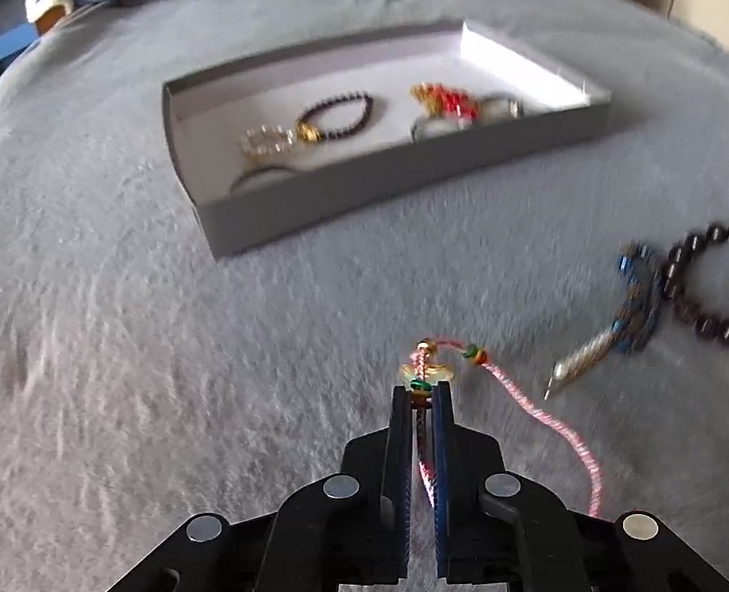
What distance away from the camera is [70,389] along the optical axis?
6.66 inches

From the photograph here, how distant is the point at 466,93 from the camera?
0.31 meters

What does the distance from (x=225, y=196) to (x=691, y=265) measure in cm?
25.2

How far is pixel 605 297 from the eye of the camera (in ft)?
0.63

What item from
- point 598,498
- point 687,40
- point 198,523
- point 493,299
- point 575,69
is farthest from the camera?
point 687,40

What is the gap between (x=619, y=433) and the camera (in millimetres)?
147

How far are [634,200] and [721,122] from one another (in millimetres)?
266

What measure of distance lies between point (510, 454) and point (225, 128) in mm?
288

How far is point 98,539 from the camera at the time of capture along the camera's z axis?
0.13 metres

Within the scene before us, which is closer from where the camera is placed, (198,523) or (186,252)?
(198,523)

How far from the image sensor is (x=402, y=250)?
0.22m

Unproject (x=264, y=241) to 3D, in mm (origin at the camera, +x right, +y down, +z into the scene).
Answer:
(-52, -28, 224)

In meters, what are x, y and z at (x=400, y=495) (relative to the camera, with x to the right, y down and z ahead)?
(0.006, 0.038, 0.079)

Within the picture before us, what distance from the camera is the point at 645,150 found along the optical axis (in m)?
0.29

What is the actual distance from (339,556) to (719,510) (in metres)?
0.15

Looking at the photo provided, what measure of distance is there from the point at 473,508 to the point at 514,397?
9.7 cm

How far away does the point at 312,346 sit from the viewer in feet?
0.60

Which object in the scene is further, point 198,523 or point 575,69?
point 575,69

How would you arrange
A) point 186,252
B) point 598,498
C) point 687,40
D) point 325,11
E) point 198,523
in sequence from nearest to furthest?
point 198,523
point 598,498
point 186,252
point 325,11
point 687,40

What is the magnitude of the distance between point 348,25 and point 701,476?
1.841 feet

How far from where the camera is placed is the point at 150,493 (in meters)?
0.14

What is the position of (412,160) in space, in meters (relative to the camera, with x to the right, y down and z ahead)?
(0.024, -0.072, 0.226)

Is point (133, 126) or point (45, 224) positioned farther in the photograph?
point (133, 126)
